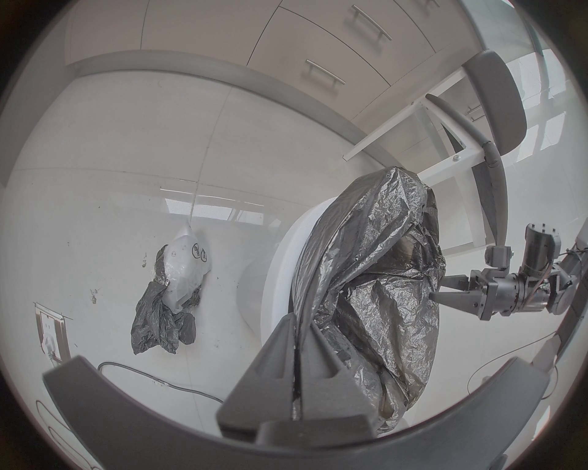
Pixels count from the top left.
Now find how far the spot at pixel (405, 158) is from the spot at pixel (232, 152). Give it in metres. Number only.
0.910
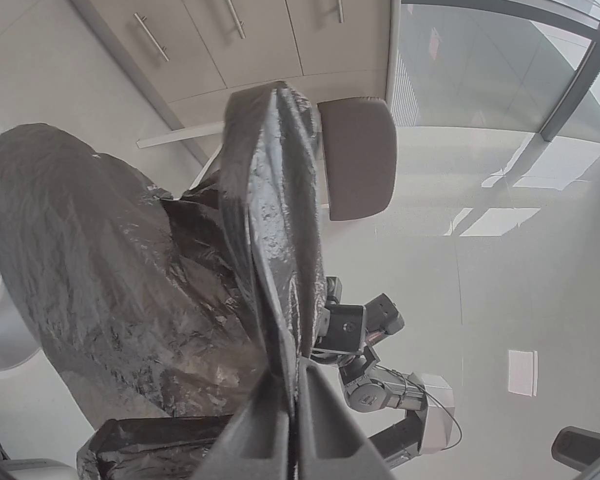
Now find how far the spot at pixel (240, 25) is from the spot at pixel (500, 268). Give it in metres. Number only.
1.409
